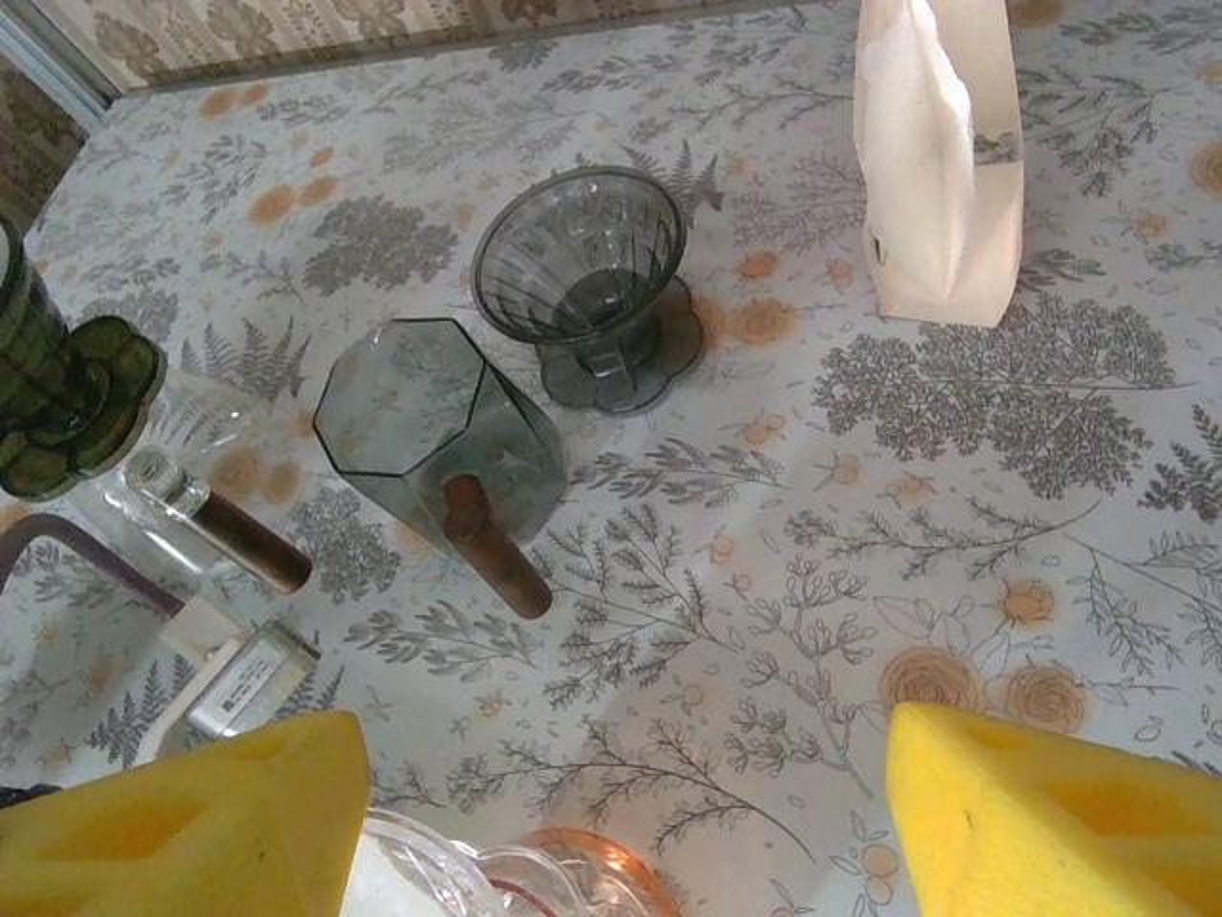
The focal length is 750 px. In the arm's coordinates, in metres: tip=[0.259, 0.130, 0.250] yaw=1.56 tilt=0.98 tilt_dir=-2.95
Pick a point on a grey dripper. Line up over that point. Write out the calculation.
Grey dripper: at (583, 270)
Spot straight below the gripper: (794, 829)
Error right in the picture ≈ -0.071 m
Error up in the picture ≈ 0.265 m
Picture right, in the arm's axes = (cos(yaw), sin(yaw)) = (cos(1.56), sin(1.56)) = (0.011, 1.000)
Picture up, in the arm's axes = (-sin(yaw), cos(yaw)) = (-1.000, 0.011)
Move = error right × picture right + error up × picture up = -0.071 × (0.011, 1.000) + 0.265 × (-1.000, 0.011) = (-0.266, -0.068) m
Goal = tip + move = (0.259, 0.130) + (-0.266, -0.068) = (-0.007, 0.062) m
Length of the move = √((-0.266)² + (-0.068)²) = 0.275 m
Lined up before moving (within 0.02 m)? 0.275 ≥ 0.02, so no
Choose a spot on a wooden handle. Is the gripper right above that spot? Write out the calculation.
Wooden handle: at (501, 560)
Spot straight below the gripper: (794, 829)
Error right in the picture ≈ -0.097 m
Error up in the picture ≈ 0.098 m
Picture right, in the arm's axes = (cos(yaw), sin(yaw)) = (cos(1.56), sin(1.56)) = (0.011, 1.000)
Picture up, in the arm's axes = (-sin(yaw), cos(yaw)) = (-1.000, 0.011)
Move = error right × picture right + error up × picture up = -0.097 × (0.011, 1.000) + 0.098 × (-1.000, 0.011) = (-0.099, -0.096) m
Goal = tip + move = (0.259, 0.130) + (-0.099, -0.096) = (0.160, 0.034) m
Length of the move = √((-0.099)² + (-0.096)²) = 0.138 m
Lined up (within 0.02 m)? 0.138 ≥ 0.02, so no
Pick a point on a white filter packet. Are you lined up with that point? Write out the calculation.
White filter packet: at (940, 153)
Spot straight below the gripper: (794, 829)
Error right in the picture ≈ 0.101 m
Error up in the picture ≈ 0.246 m
Picture right, in the arm's axes = (cos(yaw), sin(yaw)) = (cos(1.56), sin(1.56)) = (0.011, 1.000)
Picture up, in the arm's axes = (-sin(yaw), cos(yaw)) = (-1.000, 0.011)
Move = error right × picture right + error up × picture up = 0.101 × (0.011, 1.000) + 0.246 × (-1.000, 0.011) = (-0.245, 0.104) m
Goal = tip + move = (0.259, 0.130) + (-0.245, 0.104) = (0.014, 0.234) m
Length of the move = √((-0.245)² + 0.104²) = 0.266 m
Lined up (within 0.02 m)? 0.266 ≥ 0.02, so no
